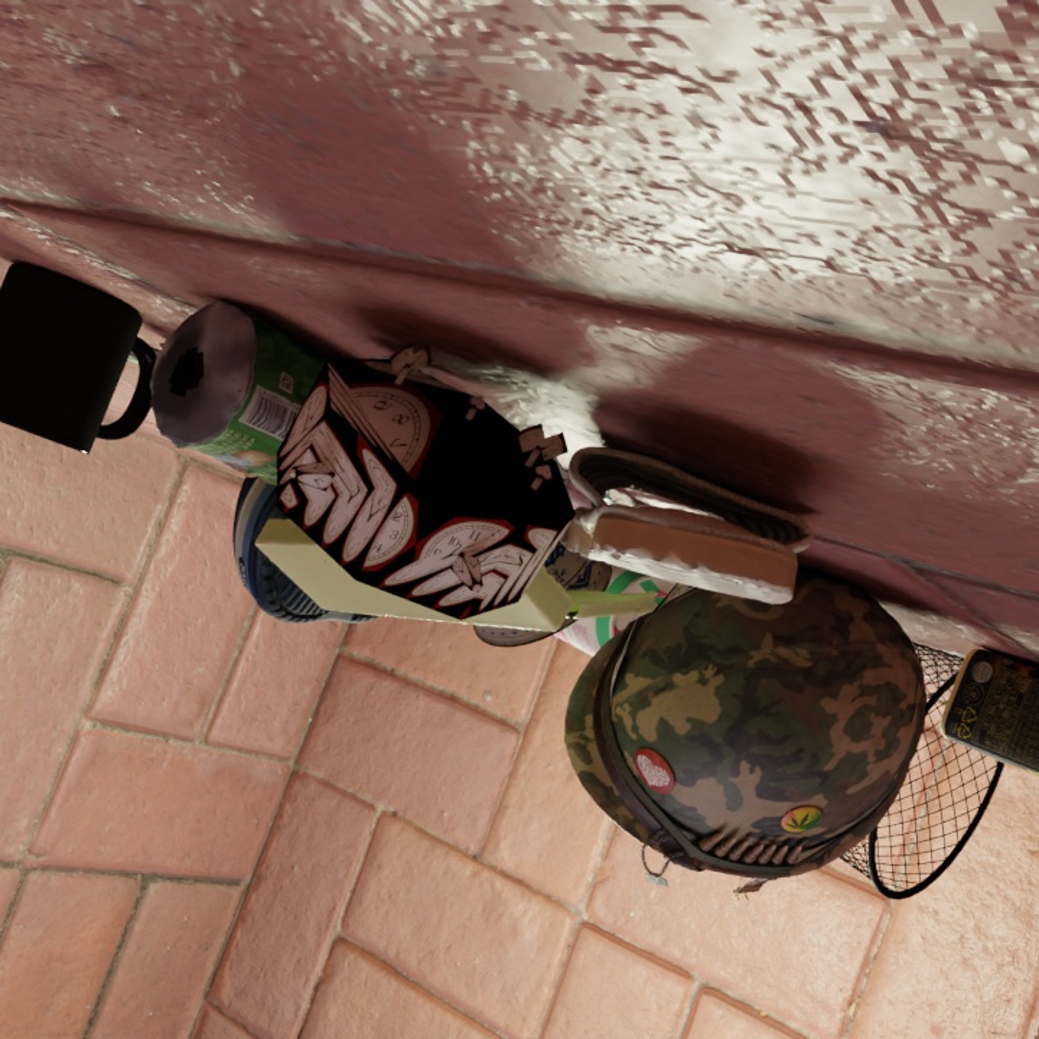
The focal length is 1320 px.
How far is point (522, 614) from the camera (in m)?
0.69
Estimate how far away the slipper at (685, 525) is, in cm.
59.7
